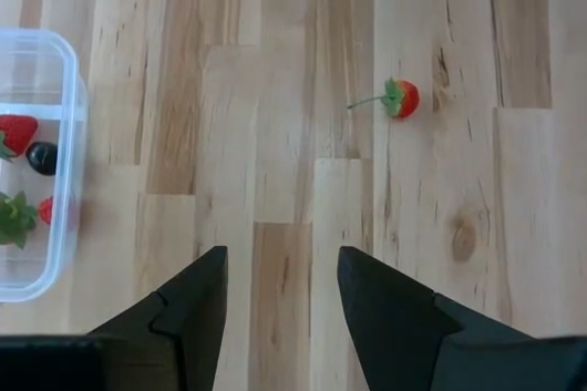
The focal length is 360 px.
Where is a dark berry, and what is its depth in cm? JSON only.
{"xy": [41, 157], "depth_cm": 26.3}
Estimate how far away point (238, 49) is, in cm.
28.5
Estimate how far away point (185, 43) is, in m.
0.29
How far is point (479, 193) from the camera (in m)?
0.26
